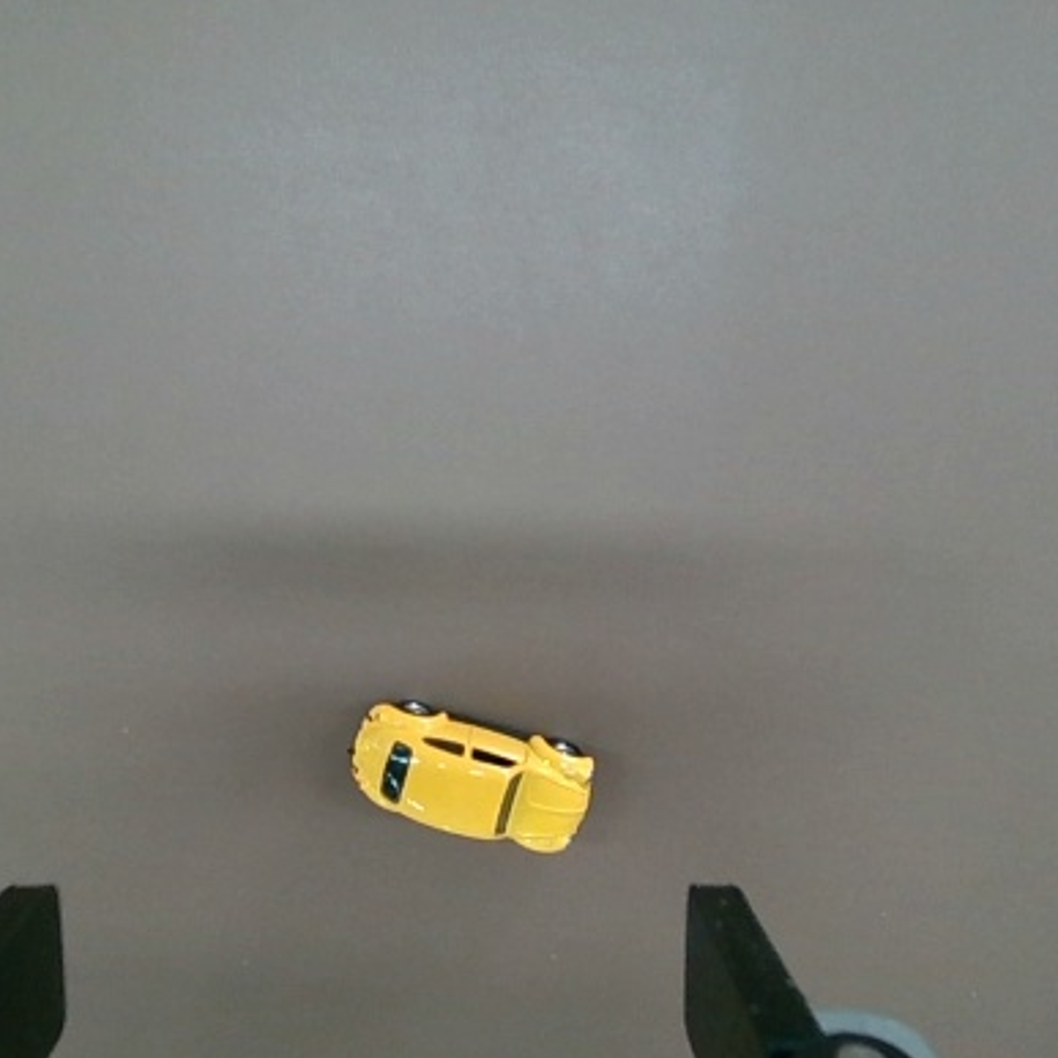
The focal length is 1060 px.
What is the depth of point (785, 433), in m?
0.45
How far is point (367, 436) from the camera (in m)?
0.46
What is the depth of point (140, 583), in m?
0.47
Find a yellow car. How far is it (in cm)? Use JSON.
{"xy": [463, 775], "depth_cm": 44.4}
